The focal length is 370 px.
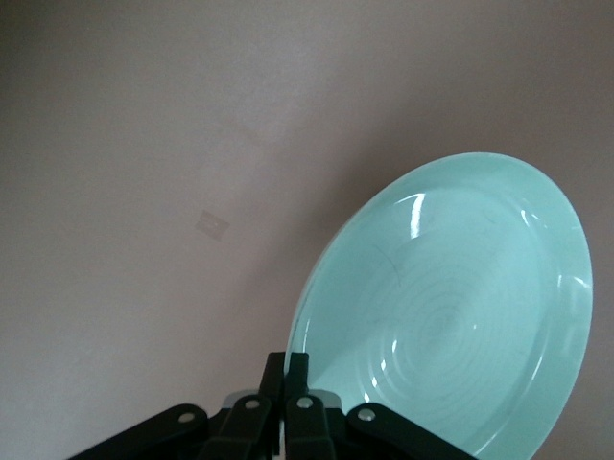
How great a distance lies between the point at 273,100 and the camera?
1.092 ft

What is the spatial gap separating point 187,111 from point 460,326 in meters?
0.286

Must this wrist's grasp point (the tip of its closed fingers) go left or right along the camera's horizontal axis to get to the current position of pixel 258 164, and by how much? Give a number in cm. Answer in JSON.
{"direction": "left", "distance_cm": 3.8}

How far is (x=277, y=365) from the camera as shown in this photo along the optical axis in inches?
5.80

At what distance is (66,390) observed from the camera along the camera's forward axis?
434 millimetres

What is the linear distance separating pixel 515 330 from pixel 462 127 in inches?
8.08

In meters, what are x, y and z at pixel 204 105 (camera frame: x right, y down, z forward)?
(-0.095, -0.116, 0.334)

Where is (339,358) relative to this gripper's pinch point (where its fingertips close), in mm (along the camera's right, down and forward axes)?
(24, -5, 7)

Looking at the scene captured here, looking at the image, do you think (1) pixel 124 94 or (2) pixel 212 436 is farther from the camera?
(1) pixel 124 94

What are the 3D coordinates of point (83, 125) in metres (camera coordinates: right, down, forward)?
(-0.208, -0.101, 0.339)

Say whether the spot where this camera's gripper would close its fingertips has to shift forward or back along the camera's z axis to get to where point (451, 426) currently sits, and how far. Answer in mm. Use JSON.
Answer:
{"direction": "forward", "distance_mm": 38}

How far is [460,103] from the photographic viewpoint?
33.3 cm

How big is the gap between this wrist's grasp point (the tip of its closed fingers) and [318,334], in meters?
0.023

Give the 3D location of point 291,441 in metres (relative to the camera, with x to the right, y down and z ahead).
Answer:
(-0.005, 0.052, 0.092)

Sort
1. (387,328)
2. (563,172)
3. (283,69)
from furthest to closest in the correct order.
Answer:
1. (563,172)
2. (283,69)
3. (387,328)

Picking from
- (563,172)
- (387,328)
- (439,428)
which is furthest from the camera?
(563,172)

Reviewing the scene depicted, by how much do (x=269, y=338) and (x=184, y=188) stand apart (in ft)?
0.607

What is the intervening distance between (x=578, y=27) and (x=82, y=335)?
56.8 centimetres

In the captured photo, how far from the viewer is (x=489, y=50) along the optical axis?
31.9 centimetres

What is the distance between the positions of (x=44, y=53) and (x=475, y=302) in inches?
15.43

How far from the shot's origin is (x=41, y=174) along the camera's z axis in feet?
1.161

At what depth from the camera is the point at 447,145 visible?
0.344m

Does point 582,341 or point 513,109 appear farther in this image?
point 513,109

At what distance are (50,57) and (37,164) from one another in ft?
0.320

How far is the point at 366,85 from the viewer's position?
32.9cm

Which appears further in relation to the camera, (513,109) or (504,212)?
(513,109)

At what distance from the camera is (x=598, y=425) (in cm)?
44.8
